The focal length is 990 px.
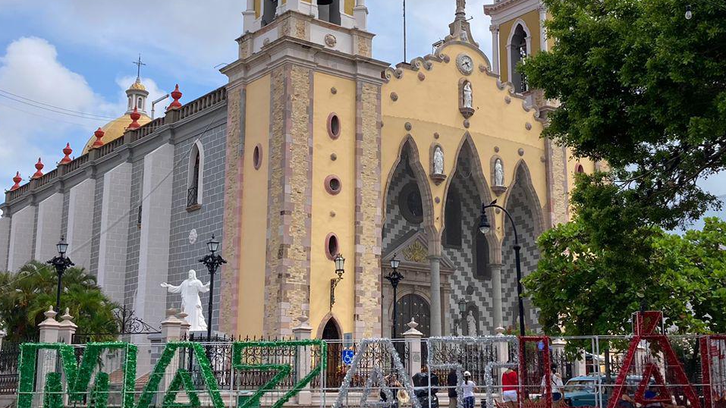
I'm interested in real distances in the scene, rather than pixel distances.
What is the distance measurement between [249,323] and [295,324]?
163 centimetres

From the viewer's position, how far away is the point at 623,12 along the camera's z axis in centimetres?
1524

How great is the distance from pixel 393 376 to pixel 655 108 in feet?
20.7

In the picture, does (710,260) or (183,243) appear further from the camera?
(183,243)

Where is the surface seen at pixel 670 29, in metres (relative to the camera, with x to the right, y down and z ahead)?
(4.25, -2.42, 13.50)

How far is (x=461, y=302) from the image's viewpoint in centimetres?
3522

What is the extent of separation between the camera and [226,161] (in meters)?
30.6

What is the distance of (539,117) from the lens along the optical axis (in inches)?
1433

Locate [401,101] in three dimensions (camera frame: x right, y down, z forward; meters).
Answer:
(1.25, -3.33, 32.02)

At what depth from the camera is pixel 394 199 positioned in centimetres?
3360

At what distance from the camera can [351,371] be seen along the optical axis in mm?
15584

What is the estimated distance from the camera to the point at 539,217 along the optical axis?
3520 cm

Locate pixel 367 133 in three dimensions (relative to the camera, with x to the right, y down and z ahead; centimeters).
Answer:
(14, -217, 3033)

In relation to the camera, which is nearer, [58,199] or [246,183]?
[246,183]

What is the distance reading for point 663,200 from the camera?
1548cm

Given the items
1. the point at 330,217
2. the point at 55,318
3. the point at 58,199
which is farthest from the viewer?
the point at 58,199

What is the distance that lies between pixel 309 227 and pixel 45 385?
513 inches

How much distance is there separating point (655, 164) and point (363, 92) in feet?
52.2

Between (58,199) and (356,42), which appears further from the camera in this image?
(58,199)

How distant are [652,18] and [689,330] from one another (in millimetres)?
12487

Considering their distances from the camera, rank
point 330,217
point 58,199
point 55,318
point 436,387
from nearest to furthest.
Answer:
point 436,387 → point 55,318 → point 330,217 → point 58,199

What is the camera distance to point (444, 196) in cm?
3318

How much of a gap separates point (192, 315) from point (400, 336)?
6124 mm
